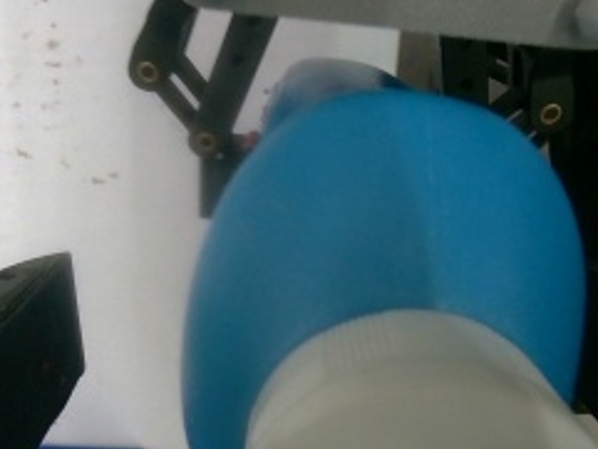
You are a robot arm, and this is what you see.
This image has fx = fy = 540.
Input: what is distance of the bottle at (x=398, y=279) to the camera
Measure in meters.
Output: 0.068 m
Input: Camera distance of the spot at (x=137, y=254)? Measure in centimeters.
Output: 32.2 cm
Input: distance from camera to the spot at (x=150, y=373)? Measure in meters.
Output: 0.341 m
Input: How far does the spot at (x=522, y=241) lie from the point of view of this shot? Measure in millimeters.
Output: 75 mm
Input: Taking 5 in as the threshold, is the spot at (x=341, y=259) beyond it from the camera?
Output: no
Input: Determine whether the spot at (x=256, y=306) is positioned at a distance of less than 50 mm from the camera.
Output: no
